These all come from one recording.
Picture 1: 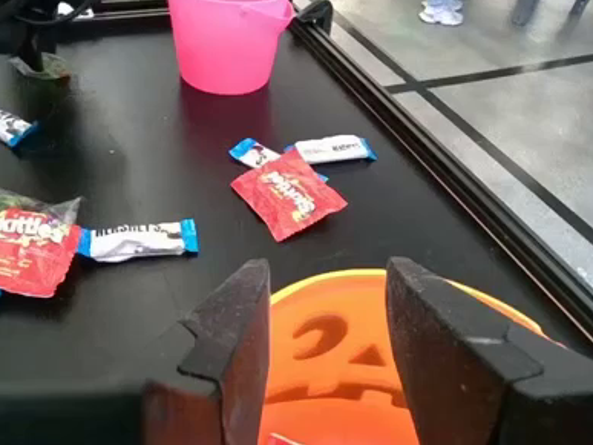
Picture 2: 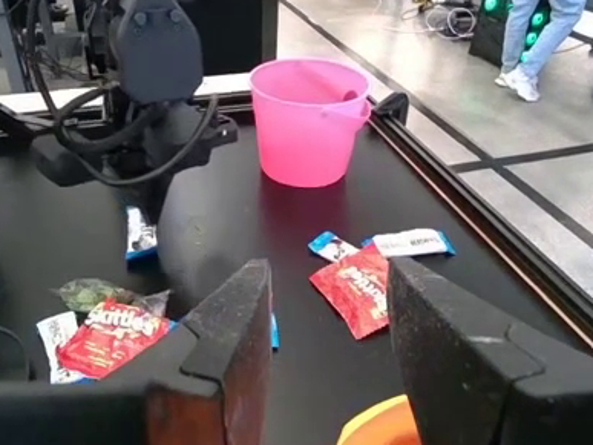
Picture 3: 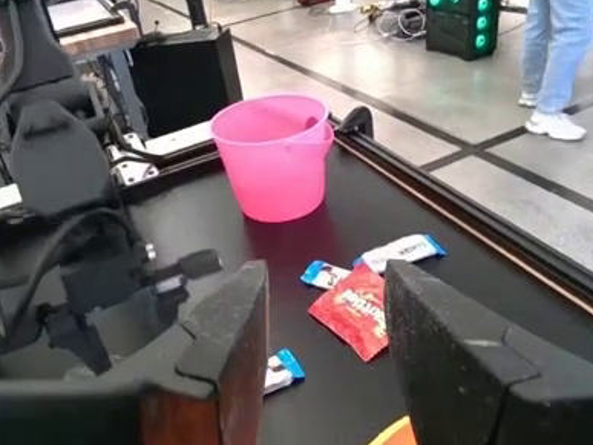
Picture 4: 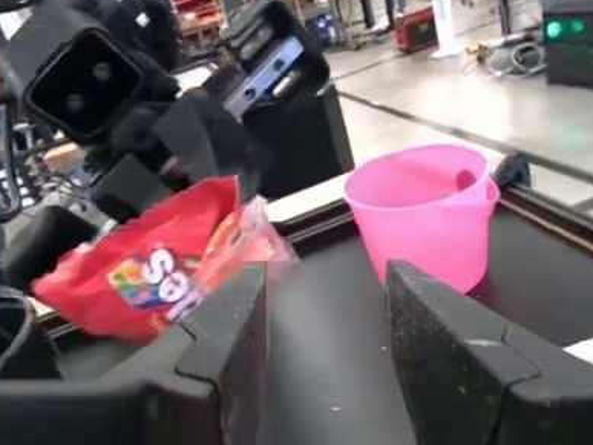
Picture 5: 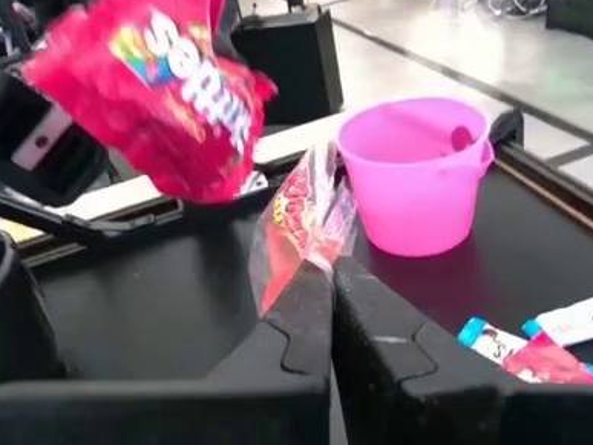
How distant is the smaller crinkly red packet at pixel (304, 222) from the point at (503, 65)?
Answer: Roughly 328.1 cm in a straight line.
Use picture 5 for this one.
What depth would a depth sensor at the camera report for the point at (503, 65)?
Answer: 300.0 cm, roughly.
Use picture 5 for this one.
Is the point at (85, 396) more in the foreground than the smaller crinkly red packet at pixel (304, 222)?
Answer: Yes.
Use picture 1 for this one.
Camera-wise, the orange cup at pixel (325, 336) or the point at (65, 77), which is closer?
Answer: The orange cup at pixel (325, 336), I think.
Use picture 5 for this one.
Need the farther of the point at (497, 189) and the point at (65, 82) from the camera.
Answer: My answer is the point at (497, 189).
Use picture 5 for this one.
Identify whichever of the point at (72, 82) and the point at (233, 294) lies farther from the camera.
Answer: Farther: the point at (233, 294)
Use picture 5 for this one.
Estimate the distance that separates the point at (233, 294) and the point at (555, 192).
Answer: My estimate is 35.8 cm.
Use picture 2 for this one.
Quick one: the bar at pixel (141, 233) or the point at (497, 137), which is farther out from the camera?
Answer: The point at (497, 137) is further away.
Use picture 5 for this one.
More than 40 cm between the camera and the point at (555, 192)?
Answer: Yes.
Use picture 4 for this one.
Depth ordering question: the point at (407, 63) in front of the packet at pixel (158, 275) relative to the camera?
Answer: No.
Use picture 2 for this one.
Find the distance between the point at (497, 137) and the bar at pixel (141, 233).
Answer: roughly 247.3 cm
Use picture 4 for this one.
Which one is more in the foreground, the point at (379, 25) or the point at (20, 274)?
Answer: It's the point at (20, 274).
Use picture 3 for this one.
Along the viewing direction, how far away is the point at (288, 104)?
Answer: The point at (288, 104) sits about 65.6 cm away.
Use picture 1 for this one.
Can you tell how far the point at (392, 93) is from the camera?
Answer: 235.2 cm.
